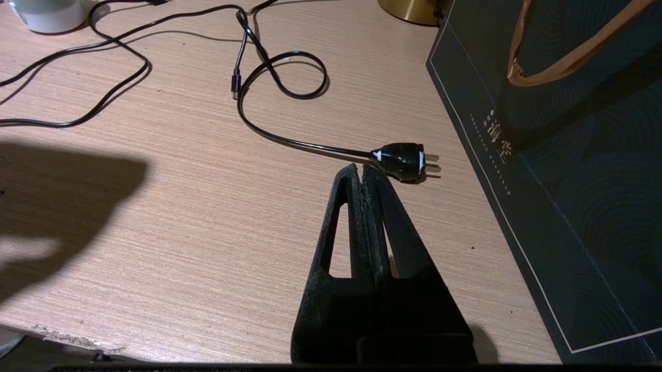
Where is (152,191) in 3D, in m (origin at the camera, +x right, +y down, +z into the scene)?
(-0.138, 0.004, 0.259)

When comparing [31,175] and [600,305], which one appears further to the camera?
[31,175]

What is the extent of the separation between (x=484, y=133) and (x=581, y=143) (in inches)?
3.56

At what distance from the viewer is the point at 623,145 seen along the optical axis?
17.2 cm

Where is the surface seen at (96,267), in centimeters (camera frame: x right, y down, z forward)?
(-15.8, 5.5, 22.4)

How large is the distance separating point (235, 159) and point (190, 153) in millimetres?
38

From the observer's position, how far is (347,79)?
34.7 cm

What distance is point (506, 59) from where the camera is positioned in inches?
9.88

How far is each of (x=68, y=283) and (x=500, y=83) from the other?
339 mm

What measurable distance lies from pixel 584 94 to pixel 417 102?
0.159 metres

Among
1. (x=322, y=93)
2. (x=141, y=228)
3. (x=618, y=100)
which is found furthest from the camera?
(x=322, y=93)

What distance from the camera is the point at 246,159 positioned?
280mm

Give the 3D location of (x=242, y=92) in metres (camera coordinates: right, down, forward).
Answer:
(-0.086, -0.092, 0.327)

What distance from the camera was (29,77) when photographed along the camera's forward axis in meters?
0.320

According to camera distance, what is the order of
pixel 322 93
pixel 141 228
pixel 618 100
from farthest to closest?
pixel 322 93 → pixel 141 228 → pixel 618 100

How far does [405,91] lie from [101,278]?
11.96 inches

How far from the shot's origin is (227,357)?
0.658ft

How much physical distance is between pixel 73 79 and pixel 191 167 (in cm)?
16.9

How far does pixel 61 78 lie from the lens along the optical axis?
0.322m

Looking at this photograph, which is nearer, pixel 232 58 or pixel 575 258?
pixel 575 258

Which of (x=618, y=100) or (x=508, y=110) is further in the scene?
(x=508, y=110)

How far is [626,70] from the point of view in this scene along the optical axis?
16.9 centimetres

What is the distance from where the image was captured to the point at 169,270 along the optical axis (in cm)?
22.5
